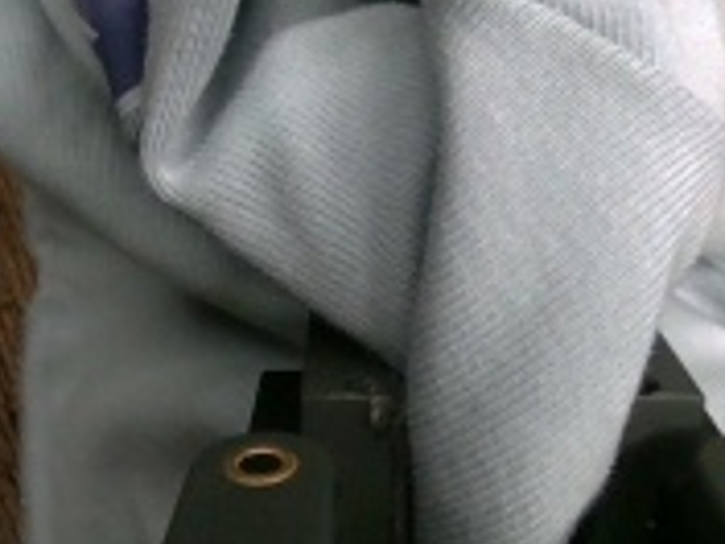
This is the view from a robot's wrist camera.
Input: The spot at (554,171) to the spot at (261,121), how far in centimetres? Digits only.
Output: 3
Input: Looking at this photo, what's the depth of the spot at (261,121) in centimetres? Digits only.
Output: 9
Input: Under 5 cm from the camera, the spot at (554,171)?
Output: nope
